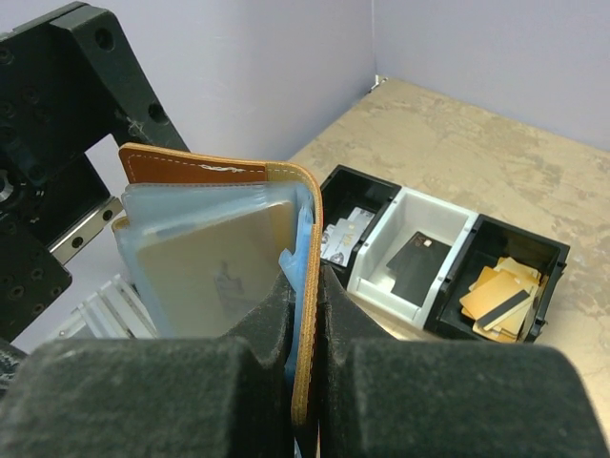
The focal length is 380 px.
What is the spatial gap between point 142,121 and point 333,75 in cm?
74.3

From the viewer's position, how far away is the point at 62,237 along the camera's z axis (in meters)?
0.18

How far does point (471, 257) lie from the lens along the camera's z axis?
556 mm

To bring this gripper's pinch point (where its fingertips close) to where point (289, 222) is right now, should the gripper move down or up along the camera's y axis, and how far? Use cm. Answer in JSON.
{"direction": "up", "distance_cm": 2.0}

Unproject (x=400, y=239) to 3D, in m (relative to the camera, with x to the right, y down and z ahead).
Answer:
(0.146, 0.010, 0.611)

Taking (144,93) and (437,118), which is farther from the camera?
(437,118)

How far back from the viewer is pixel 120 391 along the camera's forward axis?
0.03 metres

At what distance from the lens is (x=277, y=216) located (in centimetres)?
13.5

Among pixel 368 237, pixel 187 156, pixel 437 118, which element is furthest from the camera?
pixel 437 118

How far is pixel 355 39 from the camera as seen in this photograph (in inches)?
32.30

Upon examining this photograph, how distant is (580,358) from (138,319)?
25.79 inches

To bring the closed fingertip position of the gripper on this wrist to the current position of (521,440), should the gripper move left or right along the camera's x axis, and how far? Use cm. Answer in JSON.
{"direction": "right", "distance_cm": 1.8}

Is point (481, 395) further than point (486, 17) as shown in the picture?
No

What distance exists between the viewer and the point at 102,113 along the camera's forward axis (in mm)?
161

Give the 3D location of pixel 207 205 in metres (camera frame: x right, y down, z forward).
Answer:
(-0.038, -0.011, 0.138)

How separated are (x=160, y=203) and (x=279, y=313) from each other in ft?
0.23

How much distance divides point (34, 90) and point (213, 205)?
80mm

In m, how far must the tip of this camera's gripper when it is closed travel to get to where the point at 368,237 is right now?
0.41

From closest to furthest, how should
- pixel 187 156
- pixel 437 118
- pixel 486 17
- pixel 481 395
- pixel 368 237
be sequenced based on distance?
pixel 481 395
pixel 187 156
pixel 368 237
pixel 486 17
pixel 437 118

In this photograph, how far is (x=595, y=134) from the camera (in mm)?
656

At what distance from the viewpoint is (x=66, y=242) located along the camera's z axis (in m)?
0.18

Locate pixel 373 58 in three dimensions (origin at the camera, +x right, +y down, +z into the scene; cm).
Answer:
(14.9, -42.2, 89.6)

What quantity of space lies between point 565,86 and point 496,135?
13.3 cm

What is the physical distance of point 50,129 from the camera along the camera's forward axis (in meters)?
0.15

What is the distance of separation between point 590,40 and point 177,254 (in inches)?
28.37

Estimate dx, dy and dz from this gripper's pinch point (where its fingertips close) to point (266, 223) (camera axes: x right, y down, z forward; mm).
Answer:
(-15, -20, -13)

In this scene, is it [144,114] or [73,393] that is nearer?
[73,393]
